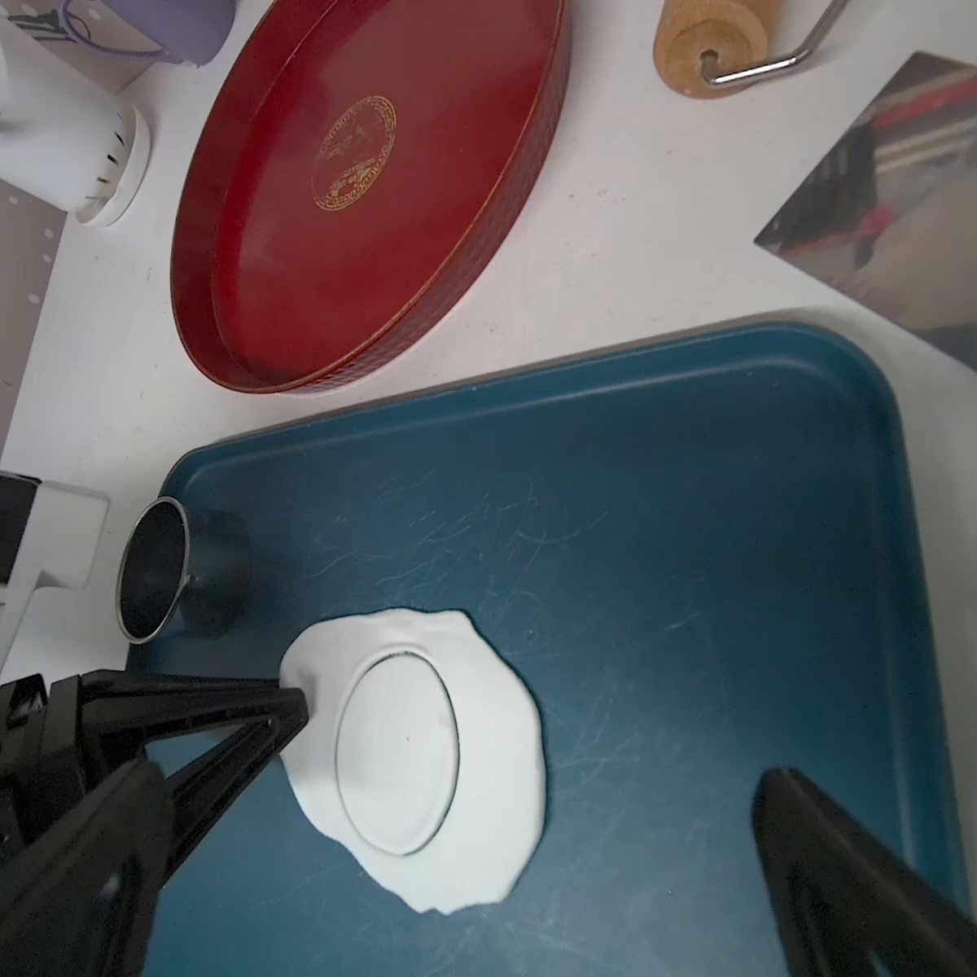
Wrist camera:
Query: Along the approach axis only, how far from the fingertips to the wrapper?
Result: approx. 0.087 metres
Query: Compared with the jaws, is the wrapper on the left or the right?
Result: left
